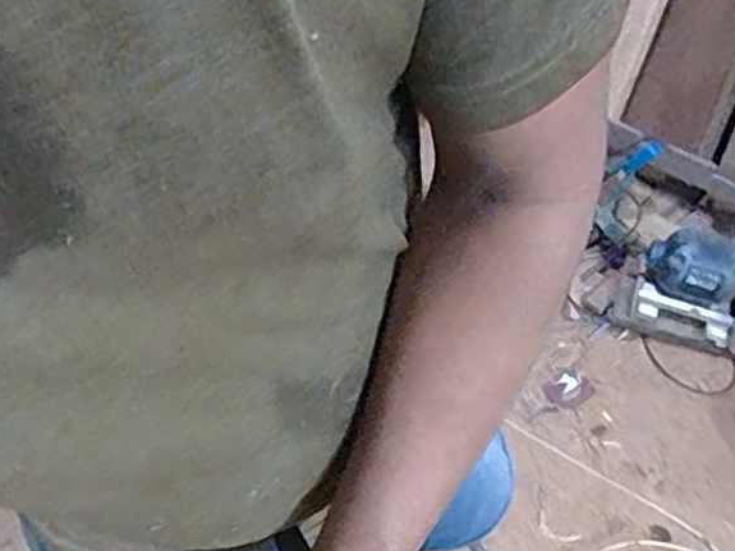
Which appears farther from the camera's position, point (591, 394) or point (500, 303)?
point (591, 394)

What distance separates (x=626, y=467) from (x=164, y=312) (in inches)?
56.67

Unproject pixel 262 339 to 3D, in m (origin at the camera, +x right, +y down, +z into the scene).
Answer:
(-0.043, 0.027, 0.313)

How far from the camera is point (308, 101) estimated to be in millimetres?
229

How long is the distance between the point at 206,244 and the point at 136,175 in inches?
1.60

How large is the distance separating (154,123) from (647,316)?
1.690 m

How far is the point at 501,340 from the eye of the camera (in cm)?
33.7

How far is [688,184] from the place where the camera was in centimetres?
198.7

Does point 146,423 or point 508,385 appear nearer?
point 146,423

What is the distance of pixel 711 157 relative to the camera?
76.42 inches

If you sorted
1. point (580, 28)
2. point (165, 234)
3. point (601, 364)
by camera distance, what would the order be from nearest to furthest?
point (165, 234)
point (580, 28)
point (601, 364)

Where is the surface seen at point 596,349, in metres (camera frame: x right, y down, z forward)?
(0.527, 0.175, 1.738)

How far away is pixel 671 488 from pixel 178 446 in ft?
4.602

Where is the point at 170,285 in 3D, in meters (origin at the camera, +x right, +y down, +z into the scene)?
(-0.067, 0.005, 0.265)

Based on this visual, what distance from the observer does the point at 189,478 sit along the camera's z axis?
1.084 feet

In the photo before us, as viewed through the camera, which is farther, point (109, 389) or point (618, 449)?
point (618, 449)

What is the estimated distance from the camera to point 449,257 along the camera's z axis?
0.348 metres

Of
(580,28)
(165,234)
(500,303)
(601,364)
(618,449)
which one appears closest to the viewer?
(165,234)

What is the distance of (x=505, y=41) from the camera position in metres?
0.267

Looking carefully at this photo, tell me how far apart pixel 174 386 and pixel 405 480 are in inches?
4.74

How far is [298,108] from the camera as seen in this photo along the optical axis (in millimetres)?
228

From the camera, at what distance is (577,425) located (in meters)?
1.592

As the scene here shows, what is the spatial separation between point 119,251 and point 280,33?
0.276ft
